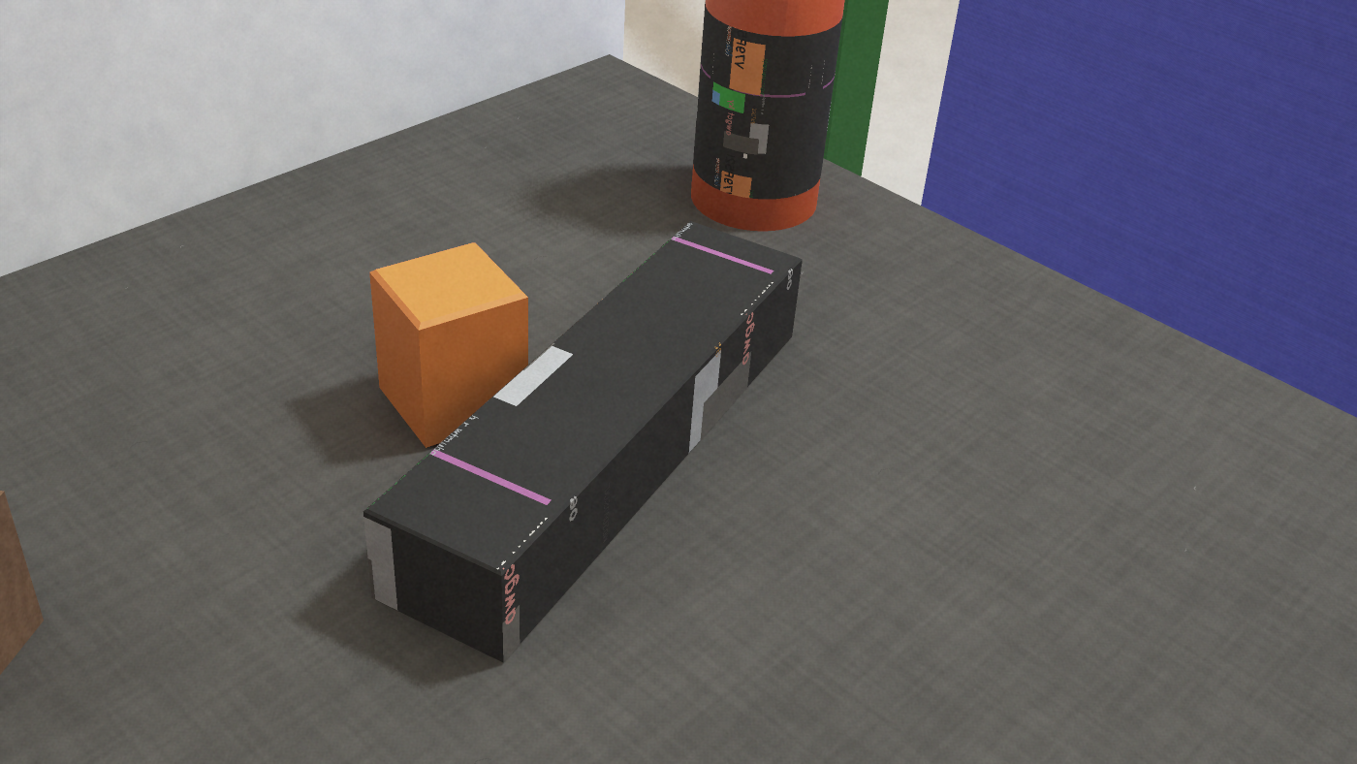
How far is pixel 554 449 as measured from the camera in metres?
0.409

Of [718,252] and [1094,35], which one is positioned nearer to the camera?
[718,252]

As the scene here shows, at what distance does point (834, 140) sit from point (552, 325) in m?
1.341

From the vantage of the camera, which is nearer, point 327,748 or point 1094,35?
point 327,748

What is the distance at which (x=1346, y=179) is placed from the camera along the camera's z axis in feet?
2.677

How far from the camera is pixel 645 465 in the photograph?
43.3 centimetres

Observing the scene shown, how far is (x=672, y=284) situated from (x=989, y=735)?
184 millimetres

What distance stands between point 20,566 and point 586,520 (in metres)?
0.152

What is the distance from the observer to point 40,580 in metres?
0.404

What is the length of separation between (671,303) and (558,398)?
0.208 ft

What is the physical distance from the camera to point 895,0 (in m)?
2.449

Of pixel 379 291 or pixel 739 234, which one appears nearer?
pixel 379 291

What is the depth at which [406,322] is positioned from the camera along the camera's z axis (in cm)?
43.7

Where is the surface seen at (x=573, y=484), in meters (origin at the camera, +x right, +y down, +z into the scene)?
(-0.029, 0.029, 0.398)

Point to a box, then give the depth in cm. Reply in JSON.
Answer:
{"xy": [579, 440], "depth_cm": 41.3}

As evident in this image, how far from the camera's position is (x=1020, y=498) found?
1.502 ft

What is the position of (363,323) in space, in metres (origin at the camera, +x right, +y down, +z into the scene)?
(-0.114, -0.021, 0.513)

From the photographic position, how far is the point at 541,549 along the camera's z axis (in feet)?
1.265
